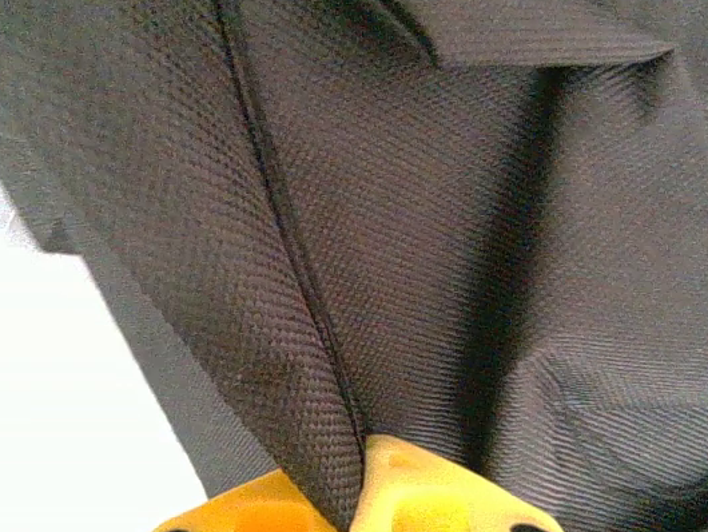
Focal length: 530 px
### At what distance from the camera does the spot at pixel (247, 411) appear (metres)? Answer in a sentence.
The camera is separated from the spot at pixel (247, 411) by 0.07 m.

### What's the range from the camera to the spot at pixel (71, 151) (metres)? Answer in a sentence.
The estimated depth of the spot at pixel (71, 151) from the camera is 0.06 m.

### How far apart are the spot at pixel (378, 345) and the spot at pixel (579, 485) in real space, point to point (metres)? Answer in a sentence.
The vector from the spot at pixel (378, 345) to the spot at pixel (579, 485) has a length of 0.08 m.

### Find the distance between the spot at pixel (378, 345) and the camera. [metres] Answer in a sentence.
The camera depth at the spot at pixel (378, 345) is 0.11 m.

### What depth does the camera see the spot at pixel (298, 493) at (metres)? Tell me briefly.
The spot at pixel (298, 493) sits 0.07 m from the camera.

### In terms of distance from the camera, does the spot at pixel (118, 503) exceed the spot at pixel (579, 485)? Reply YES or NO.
YES

